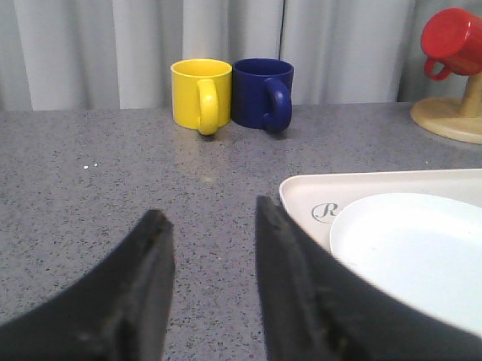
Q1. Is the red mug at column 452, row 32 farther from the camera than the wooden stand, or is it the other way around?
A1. wooden stand

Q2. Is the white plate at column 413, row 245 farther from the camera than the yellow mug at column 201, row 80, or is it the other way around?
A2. yellow mug

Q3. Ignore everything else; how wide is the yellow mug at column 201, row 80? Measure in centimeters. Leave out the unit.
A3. 8.5

